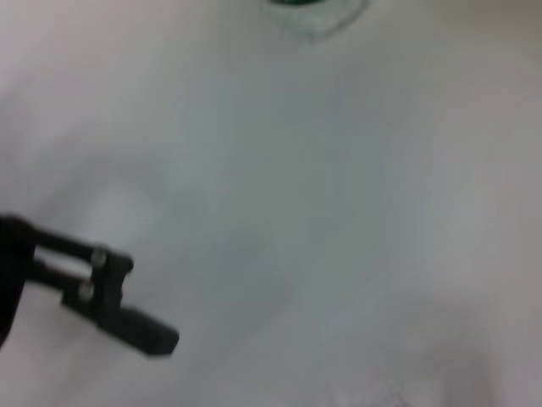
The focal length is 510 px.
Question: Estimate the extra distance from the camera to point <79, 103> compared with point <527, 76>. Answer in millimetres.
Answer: 55mm.

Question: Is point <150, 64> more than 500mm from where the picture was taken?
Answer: No.

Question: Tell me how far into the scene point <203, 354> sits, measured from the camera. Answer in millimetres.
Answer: 227mm.

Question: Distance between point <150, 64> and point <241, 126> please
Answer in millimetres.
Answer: 66mm.

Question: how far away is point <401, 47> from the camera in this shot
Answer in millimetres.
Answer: 241mm.

